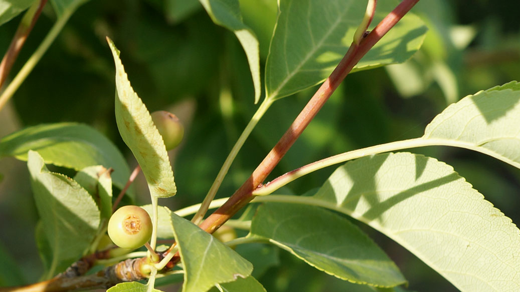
Operator: depth from camera for pixel (420, 178)
Robot: Roughly 215mm from the viewpoint.
Operator: depth from camera for the small round fruit at (130, 227)
Robot: Roughly 203mm from the viewpoint.
Operator: depth from camera for the green leaf at (448, 237)
Robot: Roughly 213mm from the viewpoint.
Operator: depth from camera for pixel (302, 215)
Robot: Roughly 239mm from the viewpoint.
